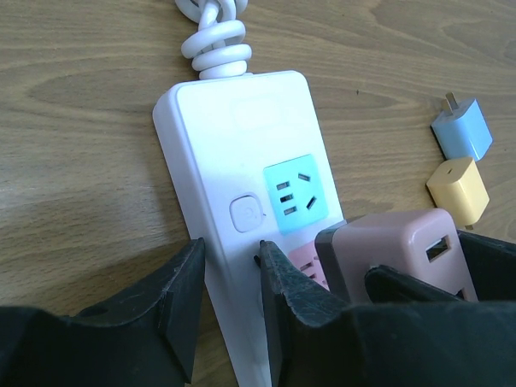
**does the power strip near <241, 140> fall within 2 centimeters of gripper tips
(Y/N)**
N

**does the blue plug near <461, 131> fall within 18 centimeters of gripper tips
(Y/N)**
N

